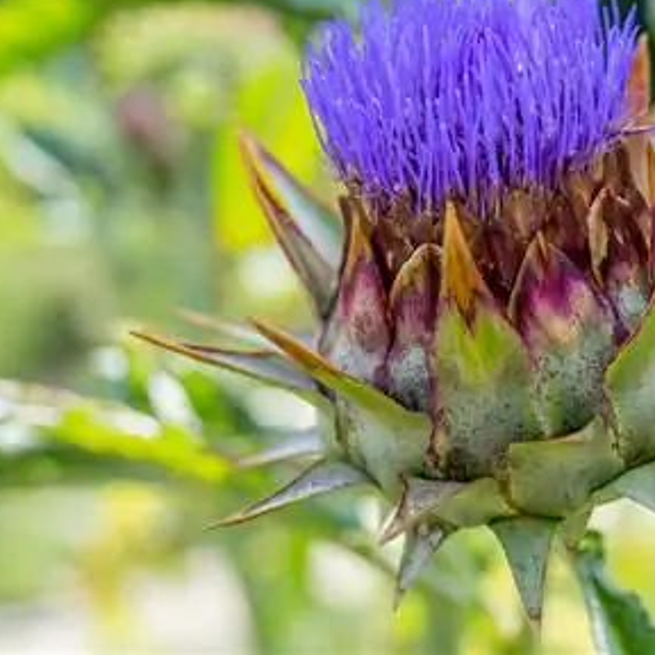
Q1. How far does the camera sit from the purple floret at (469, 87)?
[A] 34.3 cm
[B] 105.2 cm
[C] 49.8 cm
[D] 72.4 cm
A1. [C]

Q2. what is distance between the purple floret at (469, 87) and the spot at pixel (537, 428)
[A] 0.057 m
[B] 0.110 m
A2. [A]

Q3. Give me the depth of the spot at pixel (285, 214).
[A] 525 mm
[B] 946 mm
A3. [A]

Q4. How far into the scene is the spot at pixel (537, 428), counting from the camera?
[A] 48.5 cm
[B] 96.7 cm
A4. [A]

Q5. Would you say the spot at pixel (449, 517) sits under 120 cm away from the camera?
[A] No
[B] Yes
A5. [B]

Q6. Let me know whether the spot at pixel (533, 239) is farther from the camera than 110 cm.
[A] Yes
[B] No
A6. [B]

